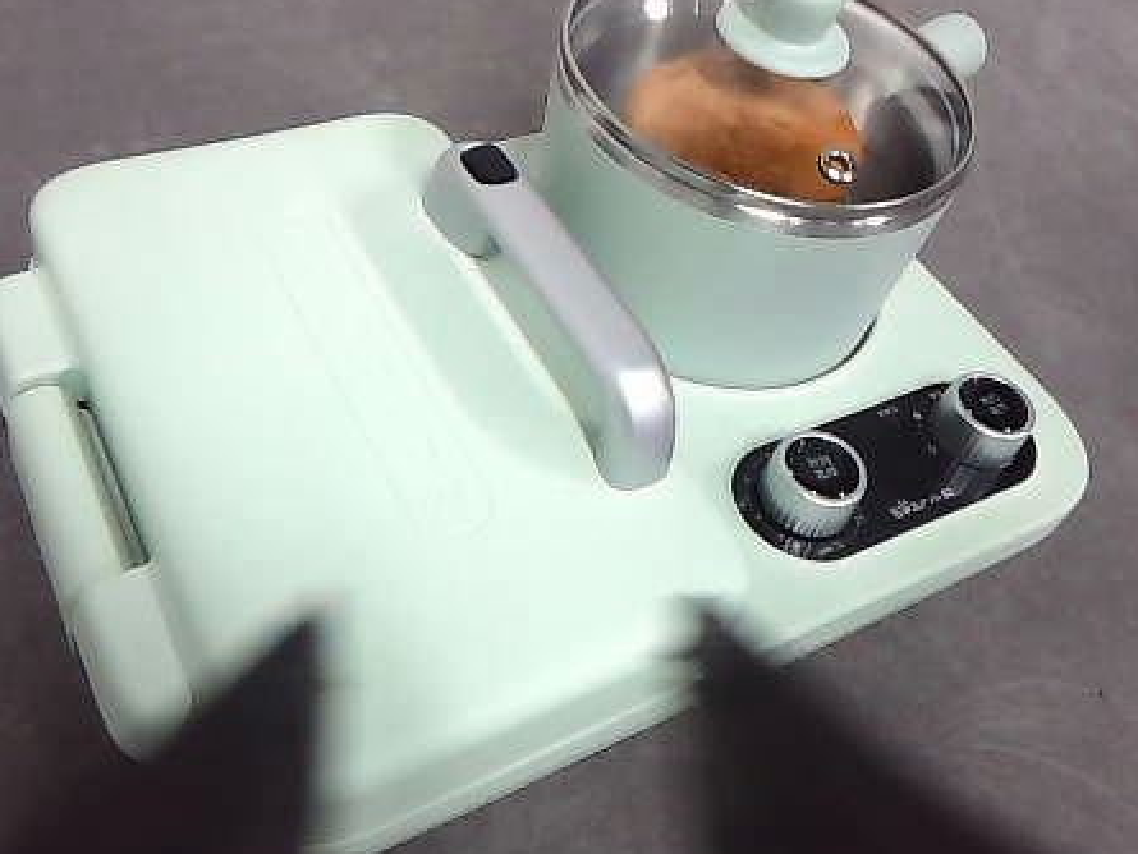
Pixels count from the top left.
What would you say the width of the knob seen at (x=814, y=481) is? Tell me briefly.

3.2 cm

